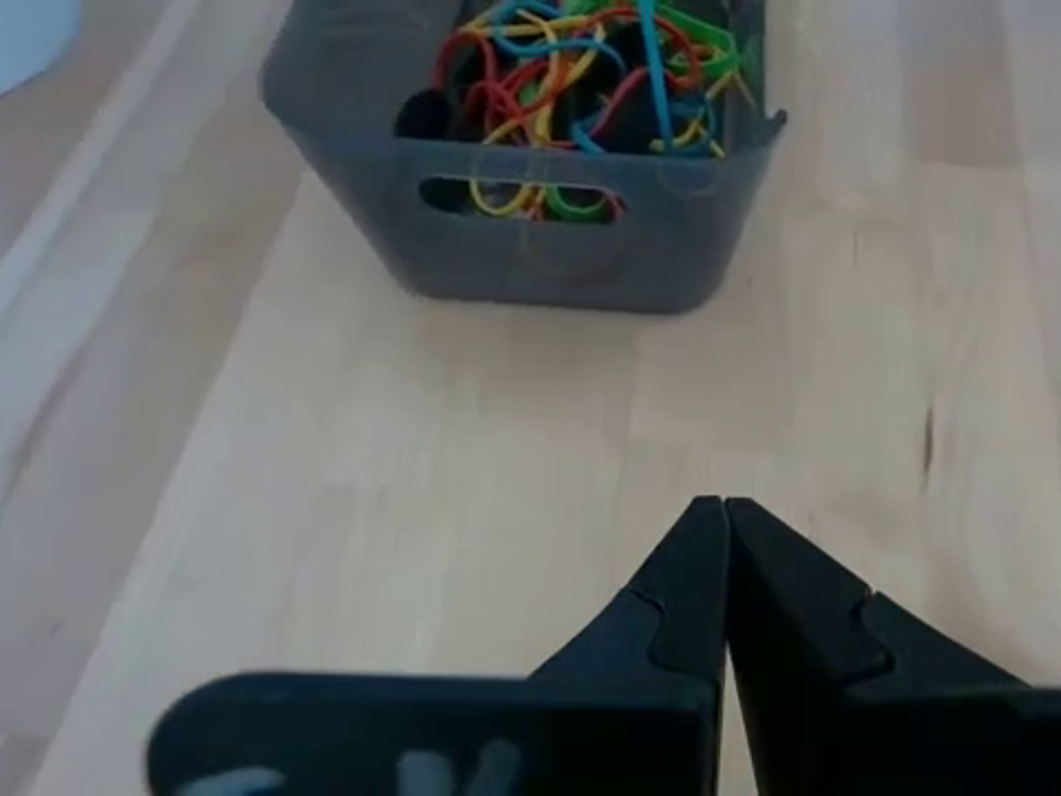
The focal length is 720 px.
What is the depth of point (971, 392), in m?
0.240
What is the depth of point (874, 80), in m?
0.304
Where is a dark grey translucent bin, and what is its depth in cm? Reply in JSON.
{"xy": [639, 264], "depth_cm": 21.9}
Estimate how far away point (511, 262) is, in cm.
22.3
